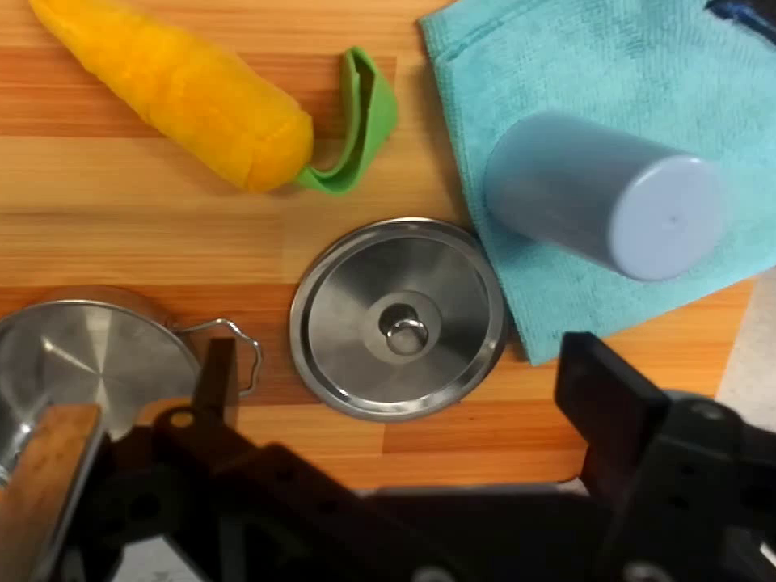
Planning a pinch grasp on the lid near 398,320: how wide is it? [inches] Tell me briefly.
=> Roughly 3.6 inches.
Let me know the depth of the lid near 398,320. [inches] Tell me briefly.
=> Roughly 10.0 inches from the viewpoint.
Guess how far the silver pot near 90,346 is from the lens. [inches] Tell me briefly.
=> About 9.8 inches.
